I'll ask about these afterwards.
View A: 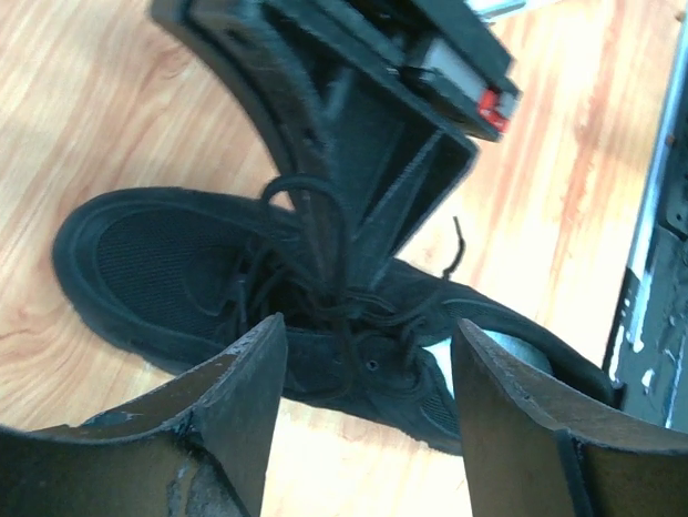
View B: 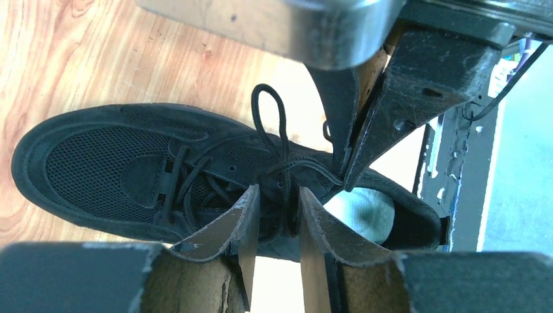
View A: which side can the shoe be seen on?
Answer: left
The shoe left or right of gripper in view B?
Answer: left
